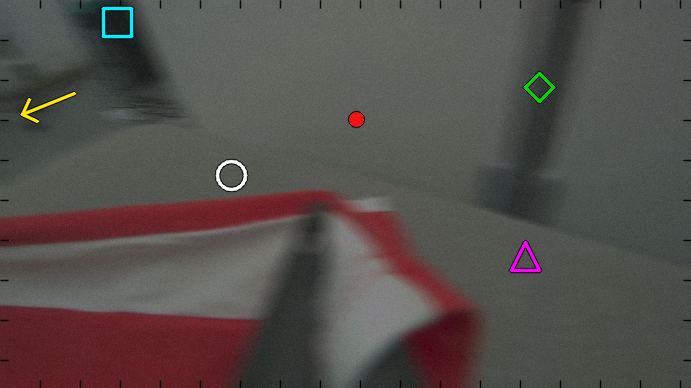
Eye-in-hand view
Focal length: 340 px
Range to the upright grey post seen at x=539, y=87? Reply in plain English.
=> About 46.5 centimeters from the camera.
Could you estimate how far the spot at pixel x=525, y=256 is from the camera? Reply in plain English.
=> 25.7 centimeters.
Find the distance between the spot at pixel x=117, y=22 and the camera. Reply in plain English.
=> It's about 174.9 centimeters away.
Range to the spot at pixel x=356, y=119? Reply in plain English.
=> Close to 67.8 centimeters.
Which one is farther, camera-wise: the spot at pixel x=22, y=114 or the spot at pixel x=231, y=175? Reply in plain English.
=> The spot at pixel x=22, y=114, it's more distant.
